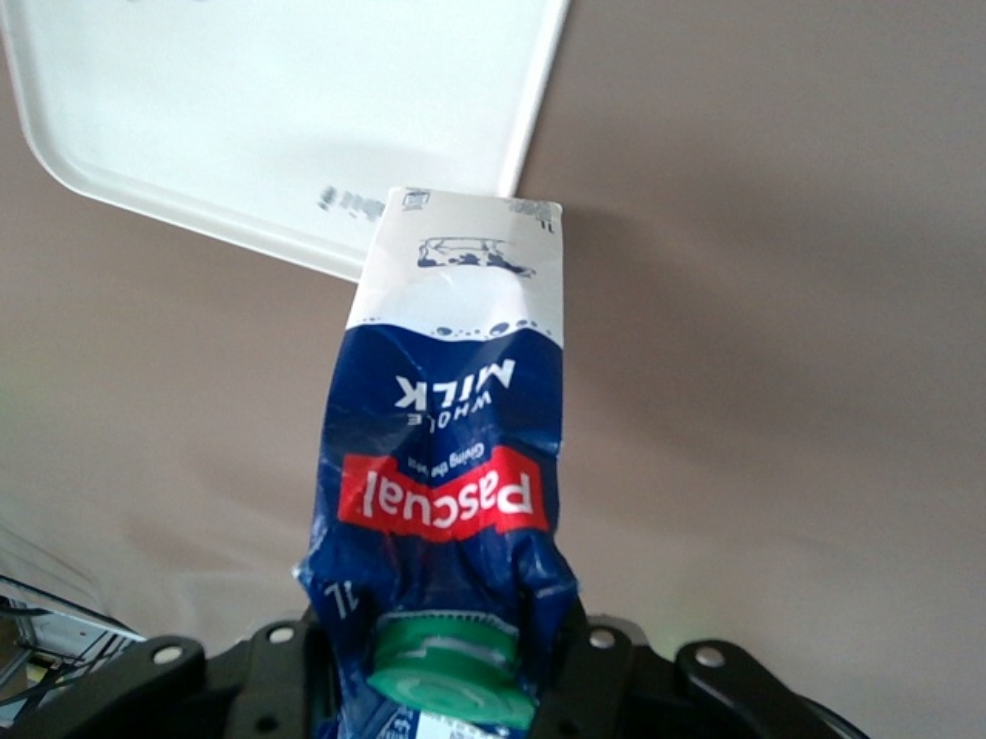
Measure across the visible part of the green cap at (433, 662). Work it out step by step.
Real size ≈ 2.9 cm
Endpoints: (374, 652), (517, 678)
Apparent size = √((517 − 374)² + (678 − 652)²) = 145 px
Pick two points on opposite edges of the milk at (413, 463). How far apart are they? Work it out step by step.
Real size ≈ 5.5 cm
Endpoints: (319, 463), (556, 463)
Apparent size = 556 − 319 = 237 px
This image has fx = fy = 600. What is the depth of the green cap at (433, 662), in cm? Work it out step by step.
Distance from the camera = focal length × real size ÷ apparent size = 600 × 2.9 ÷ 145 = 12.0 cm
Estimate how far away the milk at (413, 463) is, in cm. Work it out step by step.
Distance from the camera = focal length × real size ÷ apparent size = 600 × 5.5 ÷ 237 = 13.9 cm
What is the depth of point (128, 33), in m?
0.344
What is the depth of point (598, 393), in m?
0.419
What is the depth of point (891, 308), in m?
0.351
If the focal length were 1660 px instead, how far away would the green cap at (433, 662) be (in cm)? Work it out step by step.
Distance from the camera = focal length × real size ÷ apparent size = 1660 × 2.9 ÷ 145 = 33.2 cm
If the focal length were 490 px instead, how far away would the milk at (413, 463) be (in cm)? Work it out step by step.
Distance from the camera = focal length × real size ÷ apparent size = 490 × 5.5 ÷ 237 = 11.4 cm
